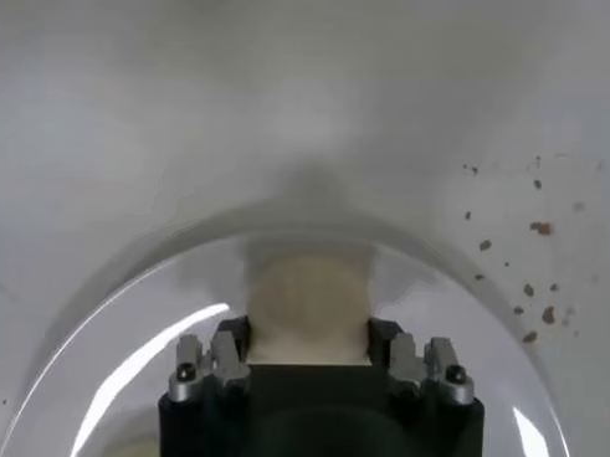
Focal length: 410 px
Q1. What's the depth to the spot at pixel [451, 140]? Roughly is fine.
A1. It's about 28 cm away.

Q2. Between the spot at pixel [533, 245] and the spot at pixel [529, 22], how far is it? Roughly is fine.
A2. About 16 cm.

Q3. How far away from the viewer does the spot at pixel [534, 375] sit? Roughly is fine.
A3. Close to 24 cm.

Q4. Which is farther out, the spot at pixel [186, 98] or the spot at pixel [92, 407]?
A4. Probably the spot at pixel [186, 98].

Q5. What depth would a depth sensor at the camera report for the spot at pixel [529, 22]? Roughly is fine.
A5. I'd estimate 29 cm.

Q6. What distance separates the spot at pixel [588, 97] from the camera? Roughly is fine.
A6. 29 cm or so.

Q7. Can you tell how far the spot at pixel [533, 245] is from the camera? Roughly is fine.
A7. About 28 cm from the camera.

